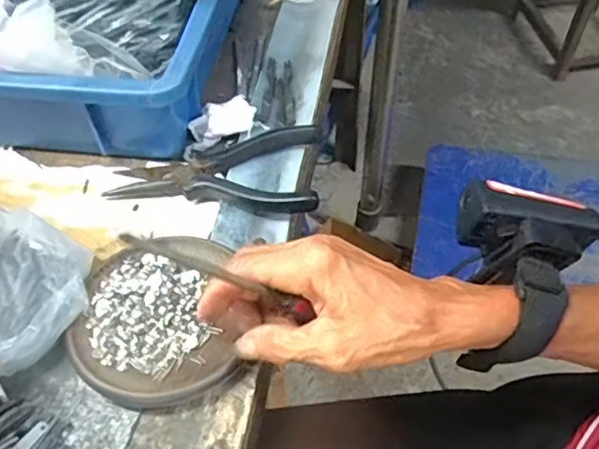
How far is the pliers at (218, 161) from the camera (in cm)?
41.7
